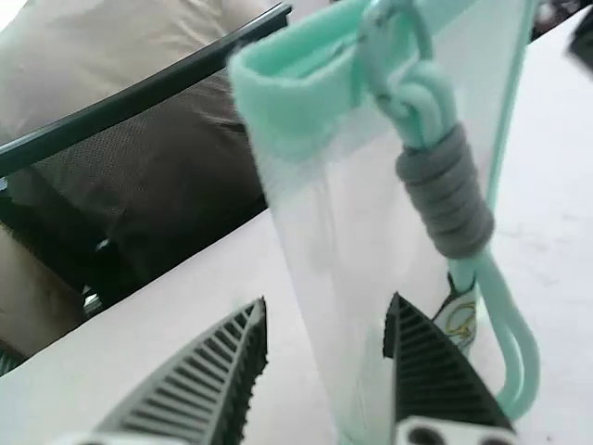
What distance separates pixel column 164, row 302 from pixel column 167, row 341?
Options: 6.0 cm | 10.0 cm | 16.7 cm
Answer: 6.0 cm
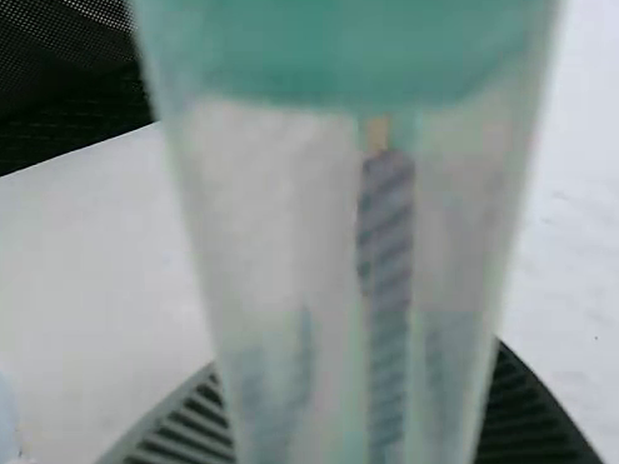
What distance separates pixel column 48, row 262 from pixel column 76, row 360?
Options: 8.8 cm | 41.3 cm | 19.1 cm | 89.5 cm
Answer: 8.8 cm
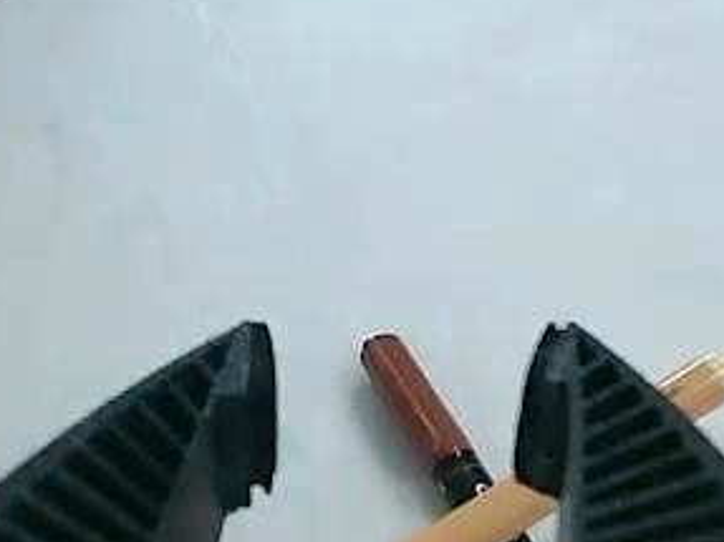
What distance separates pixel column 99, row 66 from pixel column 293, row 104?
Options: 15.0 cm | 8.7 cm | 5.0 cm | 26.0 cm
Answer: 8.7 cm
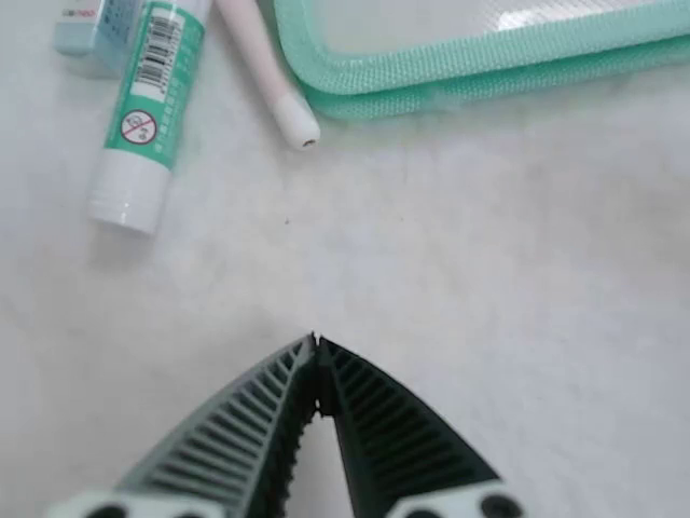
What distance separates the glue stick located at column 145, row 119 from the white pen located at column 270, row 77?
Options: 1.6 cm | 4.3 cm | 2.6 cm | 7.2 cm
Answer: 4.3 cm
